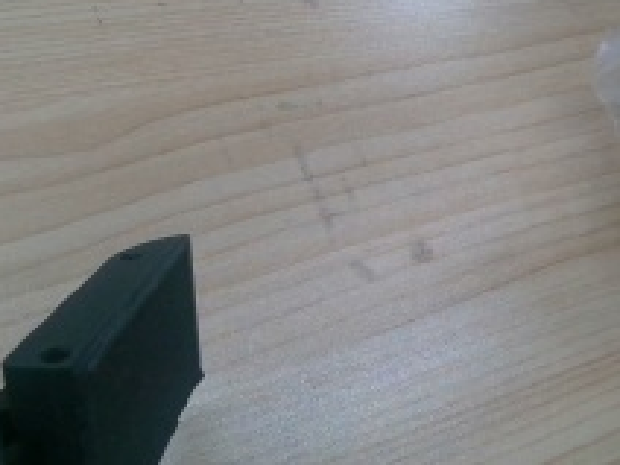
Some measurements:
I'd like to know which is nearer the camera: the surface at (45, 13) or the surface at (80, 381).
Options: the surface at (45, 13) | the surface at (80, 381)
the surface at (80, 381)
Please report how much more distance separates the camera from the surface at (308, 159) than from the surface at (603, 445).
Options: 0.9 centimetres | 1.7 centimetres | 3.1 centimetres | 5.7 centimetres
3.1 centimetres
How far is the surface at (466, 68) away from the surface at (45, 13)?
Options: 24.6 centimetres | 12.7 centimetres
12.7 centimetres
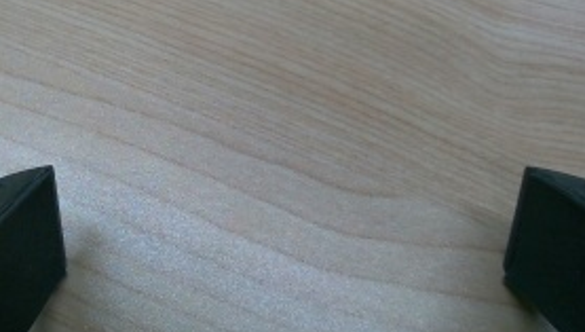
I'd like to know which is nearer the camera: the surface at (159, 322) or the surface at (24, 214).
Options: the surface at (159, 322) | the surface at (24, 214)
the surface at (24, 214)
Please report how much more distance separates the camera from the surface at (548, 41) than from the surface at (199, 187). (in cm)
2.4 centimetres.
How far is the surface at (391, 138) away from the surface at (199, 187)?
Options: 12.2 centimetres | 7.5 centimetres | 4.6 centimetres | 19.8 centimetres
4.6 centimetres
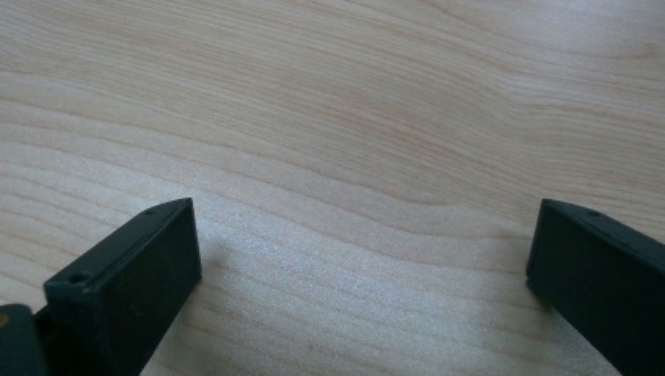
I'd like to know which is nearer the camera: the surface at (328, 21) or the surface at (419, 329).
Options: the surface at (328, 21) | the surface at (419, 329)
the surface at (419, 329)
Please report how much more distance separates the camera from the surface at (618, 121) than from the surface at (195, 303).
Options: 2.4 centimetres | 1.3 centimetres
2.4 centimetres
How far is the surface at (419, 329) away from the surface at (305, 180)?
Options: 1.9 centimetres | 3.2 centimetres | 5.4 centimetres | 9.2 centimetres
5.4 centimetres
